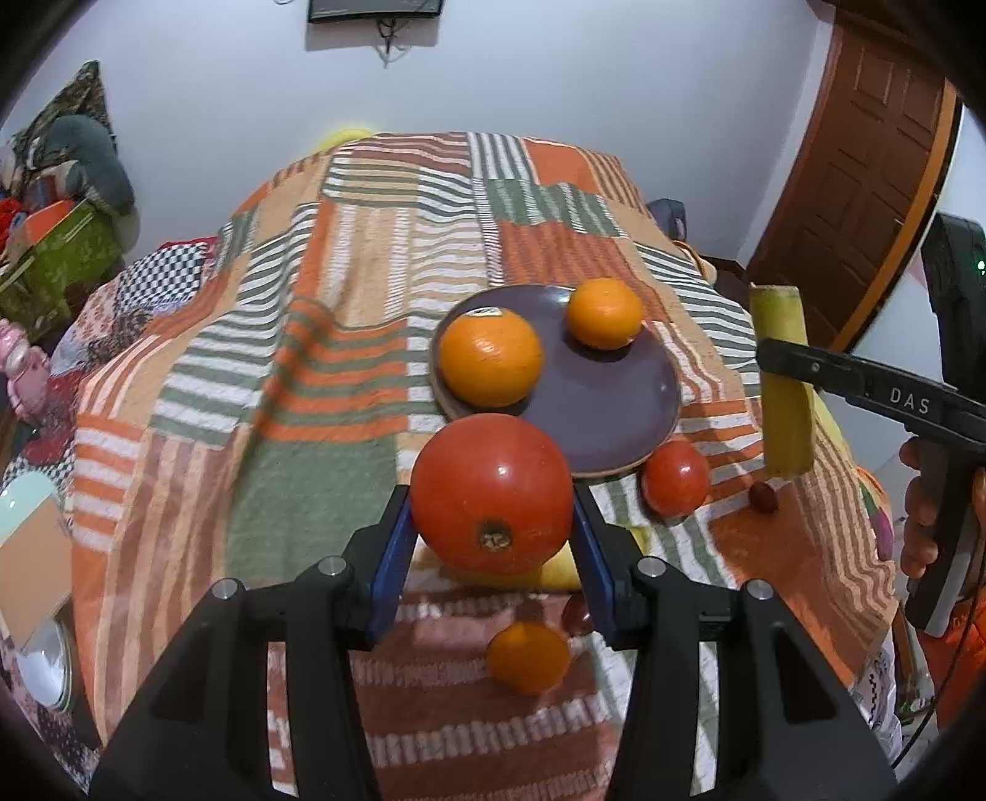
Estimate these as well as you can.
Moving the orange @ (491, 357) and the red tomato @ (491, 482) only sideways so that one eclipses the other as seen from the camera, which gets eclipsed, the orange @ (491, 357) or the red tomato @ (491, 482)?
[1] the red tomato
[2] the orange
-> 2
Which of the orange @ (491, 357) or the red tomato @ (491, 482) could a straight wire from the camera reach only using the longer length?
[1] the orange
[2] the red tomato
-> 1
